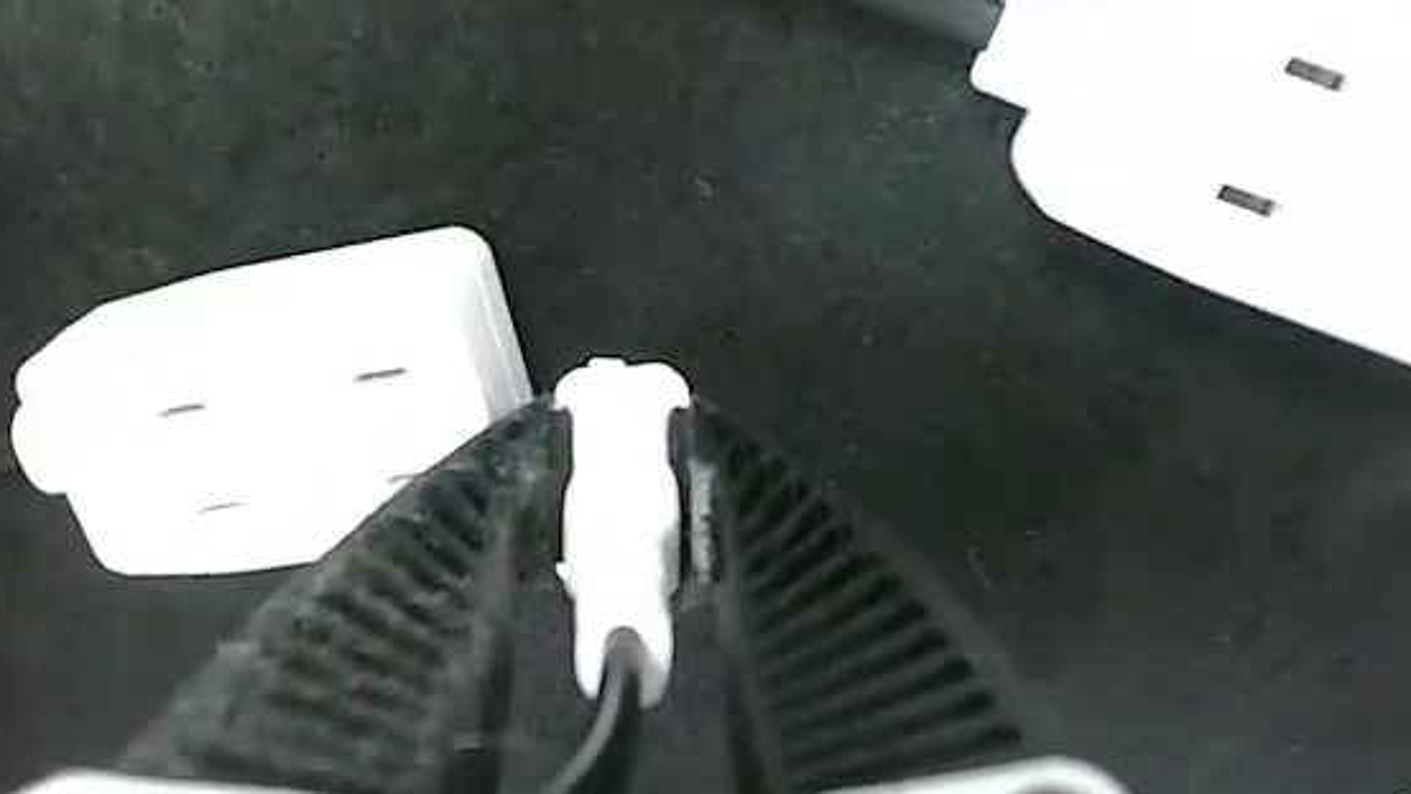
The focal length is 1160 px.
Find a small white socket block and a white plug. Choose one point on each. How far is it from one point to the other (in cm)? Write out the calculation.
Small white socket block: at (264, 397), depth ~ 12.4 cm
White plug: at (618, 524), depth ~ 11.7 cm
Gap across the image ~ 4.0 cm
Depth gap = 12.4 - 11.7 = 0.7 cm
Distance = sqrt(gap across the image**2 + depth gap**2) = sqrt(4.0**2 + 0.7**2) = 4.1 cm
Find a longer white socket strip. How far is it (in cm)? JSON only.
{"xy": [1287, 139], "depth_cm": 9.6}
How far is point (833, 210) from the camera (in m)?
0.122
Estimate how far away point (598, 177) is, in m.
0.123
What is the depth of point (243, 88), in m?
0.122
